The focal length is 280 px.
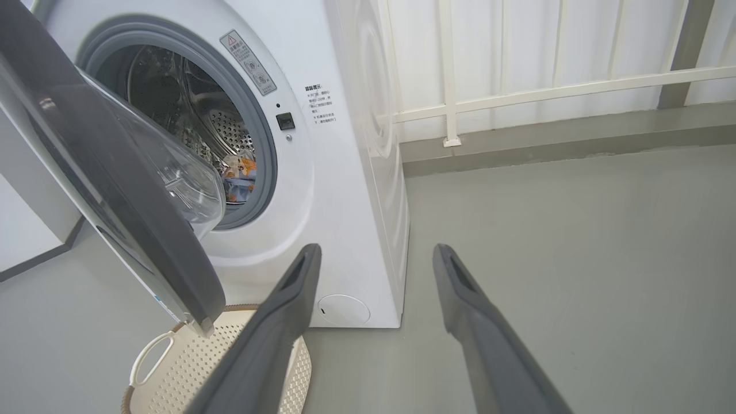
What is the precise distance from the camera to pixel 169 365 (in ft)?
1.69

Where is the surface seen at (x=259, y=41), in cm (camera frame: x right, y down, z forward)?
(-12.4, -19.0, 32.0)

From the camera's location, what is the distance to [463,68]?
3.345 feet

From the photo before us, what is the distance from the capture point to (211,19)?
318 mm

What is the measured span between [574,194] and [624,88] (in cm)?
47.4

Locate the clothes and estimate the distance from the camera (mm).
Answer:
(238,178), 557 mm

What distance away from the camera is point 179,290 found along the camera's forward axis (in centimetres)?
22.7

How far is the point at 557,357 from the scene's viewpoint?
46.1 cm

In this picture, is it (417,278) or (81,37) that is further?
(417,278)

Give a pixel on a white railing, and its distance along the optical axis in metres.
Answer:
(517, 98), 1.038 metres

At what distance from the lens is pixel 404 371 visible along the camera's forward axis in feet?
1.64

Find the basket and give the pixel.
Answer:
(190,368)

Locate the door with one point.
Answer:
(114, 190)

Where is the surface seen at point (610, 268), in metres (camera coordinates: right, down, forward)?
(0.518, 0.133, 0.586)

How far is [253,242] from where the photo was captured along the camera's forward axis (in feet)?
1.68

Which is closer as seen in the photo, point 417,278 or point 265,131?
point 265,131

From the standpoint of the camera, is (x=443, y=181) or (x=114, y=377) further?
(x=443, y=181)

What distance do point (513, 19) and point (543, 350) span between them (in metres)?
1.00

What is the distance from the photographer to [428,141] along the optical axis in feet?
3.94

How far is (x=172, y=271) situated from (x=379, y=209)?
28.3cm

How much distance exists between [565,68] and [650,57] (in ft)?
0.87
